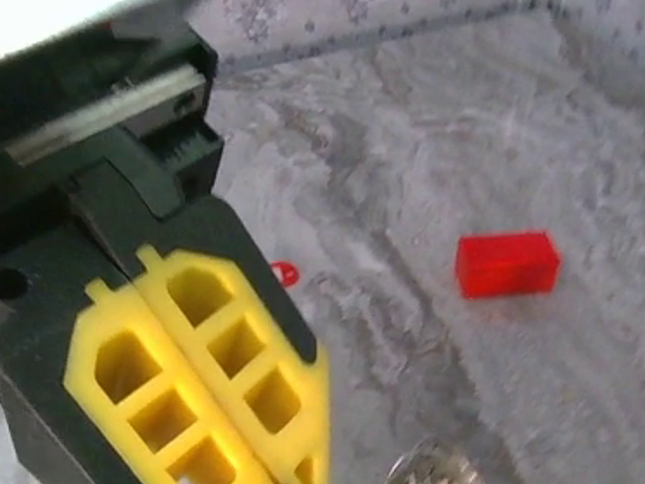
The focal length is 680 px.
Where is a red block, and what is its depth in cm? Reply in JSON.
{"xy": [495, 263], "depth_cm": 42.1}
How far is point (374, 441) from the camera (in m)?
0.36
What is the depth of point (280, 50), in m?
0.72
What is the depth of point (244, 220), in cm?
49.6
